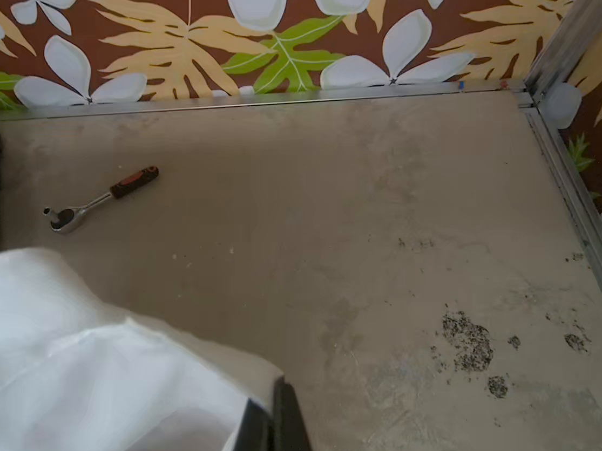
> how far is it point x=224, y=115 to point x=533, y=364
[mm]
474 millimeters.
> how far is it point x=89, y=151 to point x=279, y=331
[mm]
373 millimeters.
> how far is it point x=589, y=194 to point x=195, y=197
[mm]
546 millimeters.
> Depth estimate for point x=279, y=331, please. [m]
0.407 meters.
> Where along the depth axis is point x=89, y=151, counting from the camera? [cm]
50.8 centimeters.
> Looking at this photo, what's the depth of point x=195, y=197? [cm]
47.7 centimeters.
